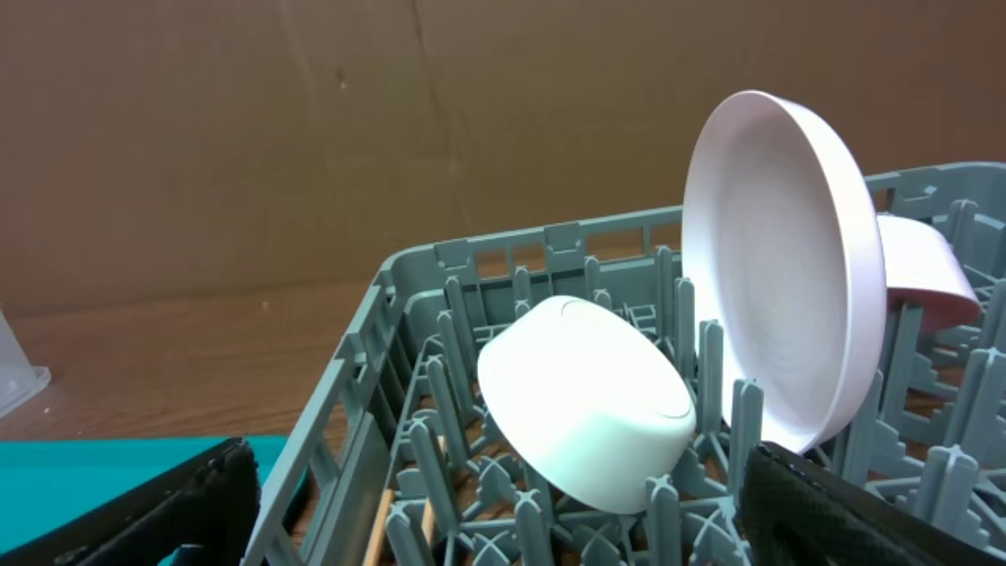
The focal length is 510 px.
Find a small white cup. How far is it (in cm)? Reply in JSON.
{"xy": [585, 392], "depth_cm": 22.4}
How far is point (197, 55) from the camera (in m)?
0.57
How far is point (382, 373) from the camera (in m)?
0.37
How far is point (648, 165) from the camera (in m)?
0.57
